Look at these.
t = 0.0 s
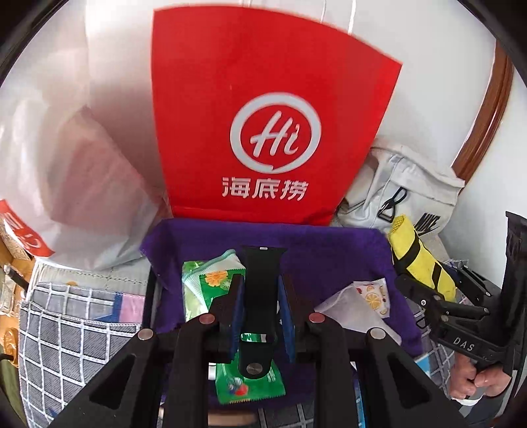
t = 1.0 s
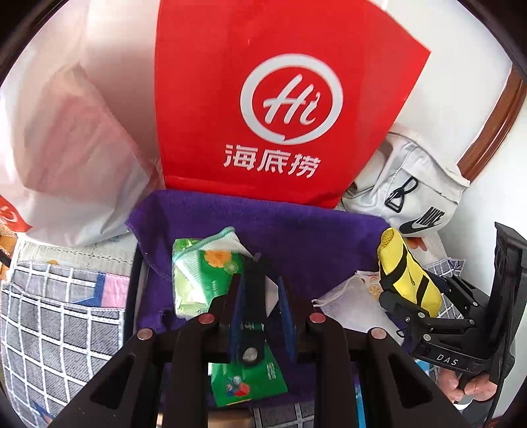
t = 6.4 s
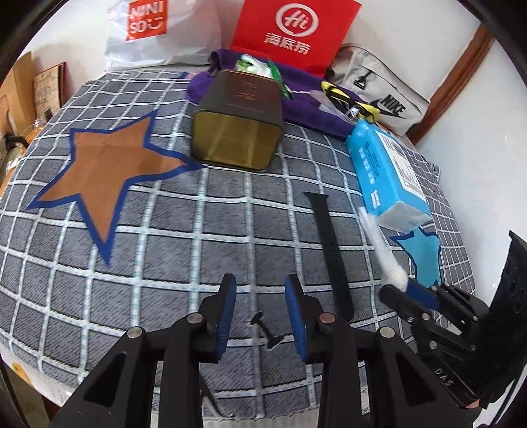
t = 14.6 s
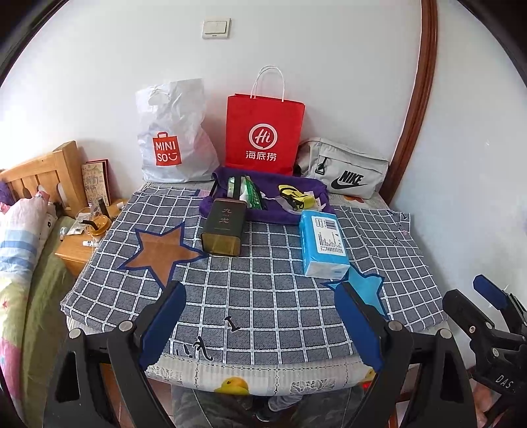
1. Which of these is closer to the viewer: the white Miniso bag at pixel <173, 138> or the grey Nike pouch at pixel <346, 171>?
white Miniso bag
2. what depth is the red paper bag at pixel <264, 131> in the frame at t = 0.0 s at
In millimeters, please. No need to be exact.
167
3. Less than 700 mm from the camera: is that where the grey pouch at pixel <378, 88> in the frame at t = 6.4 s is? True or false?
True.
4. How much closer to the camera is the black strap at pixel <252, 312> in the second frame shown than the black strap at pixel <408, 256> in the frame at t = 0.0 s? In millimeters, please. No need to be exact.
28
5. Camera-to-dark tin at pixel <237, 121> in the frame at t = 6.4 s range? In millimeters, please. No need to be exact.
148
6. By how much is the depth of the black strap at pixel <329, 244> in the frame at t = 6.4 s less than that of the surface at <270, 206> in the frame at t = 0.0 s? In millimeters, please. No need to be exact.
56
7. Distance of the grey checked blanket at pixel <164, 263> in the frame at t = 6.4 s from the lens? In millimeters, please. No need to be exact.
134
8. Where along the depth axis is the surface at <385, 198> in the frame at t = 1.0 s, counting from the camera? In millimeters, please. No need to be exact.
258
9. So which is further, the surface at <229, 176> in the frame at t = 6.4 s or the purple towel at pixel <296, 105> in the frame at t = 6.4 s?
purple towel at pixel <296, 105> in the frame at t = 6.4 s
